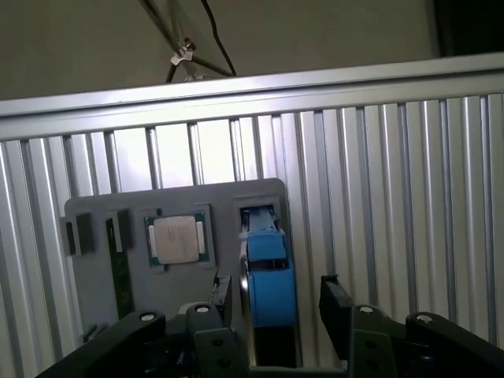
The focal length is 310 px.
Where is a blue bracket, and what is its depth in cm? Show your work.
Pixel: (272, 279)
Endpoints: (249, 268), (293, 265)
Size in the image = √((293 − 249)² + (268 − 265)²) = 44 px
True size ≈ 2.1 cm
Distance = focal length × true size ÷ size in the image = 310 × 2.1 ÷ 44 = 14.8 cm
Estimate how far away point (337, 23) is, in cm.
103.7
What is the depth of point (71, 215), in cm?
26.5
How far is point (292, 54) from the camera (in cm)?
103.5
